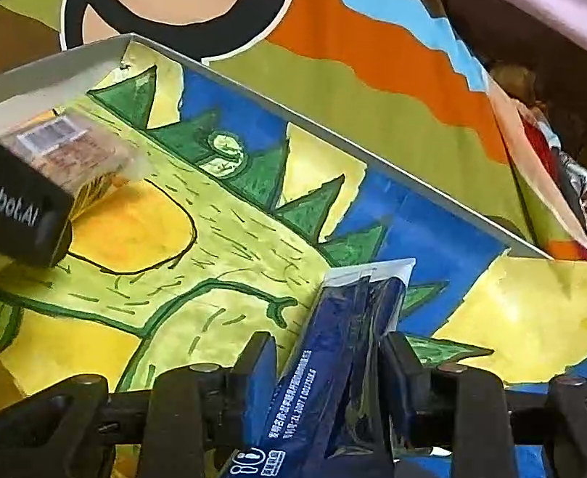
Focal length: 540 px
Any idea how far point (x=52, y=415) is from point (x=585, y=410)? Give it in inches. 3.5
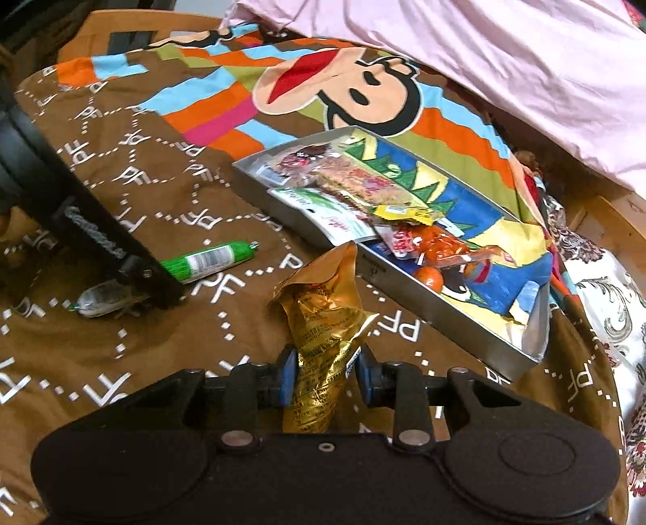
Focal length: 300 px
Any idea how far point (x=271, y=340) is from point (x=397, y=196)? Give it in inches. 8.6
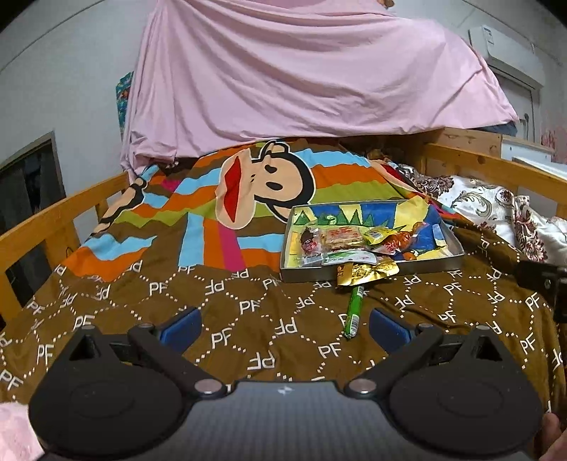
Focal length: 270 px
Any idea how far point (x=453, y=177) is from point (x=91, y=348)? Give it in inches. 32.7
